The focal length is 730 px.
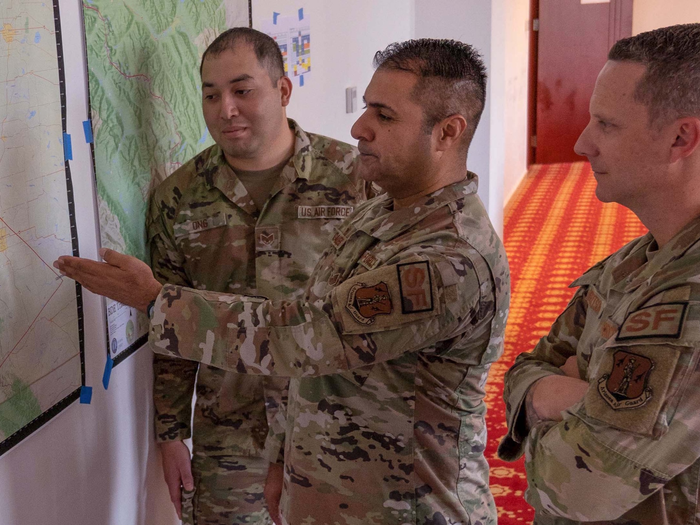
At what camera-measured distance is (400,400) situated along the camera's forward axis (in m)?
1.42

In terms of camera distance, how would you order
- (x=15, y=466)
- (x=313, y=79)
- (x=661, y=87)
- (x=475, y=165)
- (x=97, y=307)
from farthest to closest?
(x=475, y=165), (x=313, y=79), (x=97, y=307), (x=15, y=466), (x=661, y=87)

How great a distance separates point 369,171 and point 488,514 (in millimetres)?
775

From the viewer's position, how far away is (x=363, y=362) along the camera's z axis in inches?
51.1

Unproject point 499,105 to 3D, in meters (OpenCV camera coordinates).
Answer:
(1.12, -1.18, 5.44)

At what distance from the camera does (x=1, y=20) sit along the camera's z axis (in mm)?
1282

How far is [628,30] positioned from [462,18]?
17.6ft

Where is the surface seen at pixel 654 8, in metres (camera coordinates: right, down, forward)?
(3.82, -3.19, 9.07)

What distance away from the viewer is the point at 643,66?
1063 millimetres

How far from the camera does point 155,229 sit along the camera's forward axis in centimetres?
186

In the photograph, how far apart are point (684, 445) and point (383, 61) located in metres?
0.96

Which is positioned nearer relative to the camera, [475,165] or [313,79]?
[313,79]

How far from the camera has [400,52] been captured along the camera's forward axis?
151cm

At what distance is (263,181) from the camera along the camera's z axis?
1.91 meters

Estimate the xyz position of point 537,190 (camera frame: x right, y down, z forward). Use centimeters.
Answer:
(212, -82, 821)

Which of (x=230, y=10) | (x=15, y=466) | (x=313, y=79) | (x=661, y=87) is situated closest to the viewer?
(x=661, y=87)

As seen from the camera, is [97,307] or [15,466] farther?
[97,307]

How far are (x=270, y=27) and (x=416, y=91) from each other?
1347mm

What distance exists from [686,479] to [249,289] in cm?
117

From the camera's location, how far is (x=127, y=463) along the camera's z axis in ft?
6.10

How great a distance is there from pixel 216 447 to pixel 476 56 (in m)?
1.18

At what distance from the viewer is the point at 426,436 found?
56.4 inches
